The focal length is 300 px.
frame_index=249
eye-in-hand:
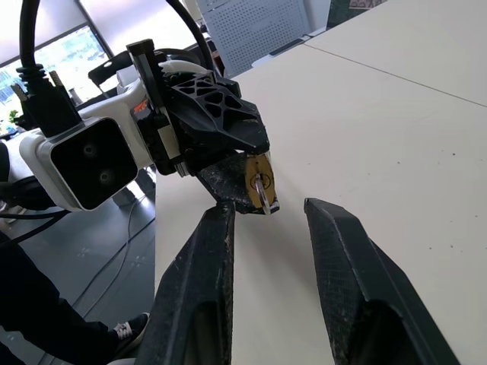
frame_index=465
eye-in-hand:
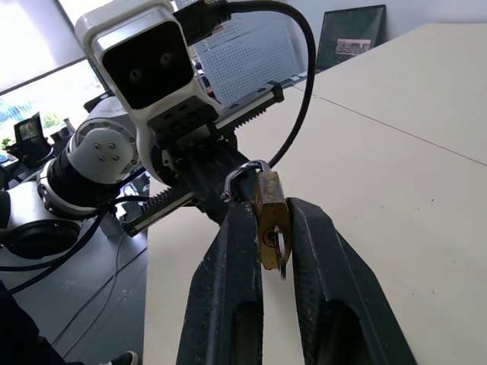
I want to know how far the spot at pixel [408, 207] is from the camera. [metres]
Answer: Looks like 0.30 m.
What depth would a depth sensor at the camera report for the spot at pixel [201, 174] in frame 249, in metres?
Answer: The camera is 0.17 m from the spot at pixel [201, 174] in frame 249.
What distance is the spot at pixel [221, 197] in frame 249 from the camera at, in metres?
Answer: It's 0.15 m away.
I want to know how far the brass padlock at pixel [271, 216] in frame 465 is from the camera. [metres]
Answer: I'd say 0.09 m.
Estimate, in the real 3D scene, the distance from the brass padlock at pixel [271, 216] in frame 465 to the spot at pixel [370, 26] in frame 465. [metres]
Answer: Straight line: 1.08 m.
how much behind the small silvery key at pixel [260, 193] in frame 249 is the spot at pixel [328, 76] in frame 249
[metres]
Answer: Depth difference is 0.40 m.
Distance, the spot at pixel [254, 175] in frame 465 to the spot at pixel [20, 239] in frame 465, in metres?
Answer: Straight line: 0.26 m.
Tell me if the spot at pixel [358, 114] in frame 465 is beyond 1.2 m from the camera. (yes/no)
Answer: no
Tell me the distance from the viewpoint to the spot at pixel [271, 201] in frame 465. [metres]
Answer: It's about 0.09 m away.
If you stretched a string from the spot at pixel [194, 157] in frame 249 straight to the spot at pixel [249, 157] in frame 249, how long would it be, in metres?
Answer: Roughly 0.07 m in a straight line.
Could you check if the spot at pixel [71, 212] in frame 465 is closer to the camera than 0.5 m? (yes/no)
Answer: yes
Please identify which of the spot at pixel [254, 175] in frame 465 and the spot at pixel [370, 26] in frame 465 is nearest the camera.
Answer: The spot at pixel [254, 175] in frame 465, by the look of it.
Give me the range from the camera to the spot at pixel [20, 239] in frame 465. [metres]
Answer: The depth is 0.28 m.
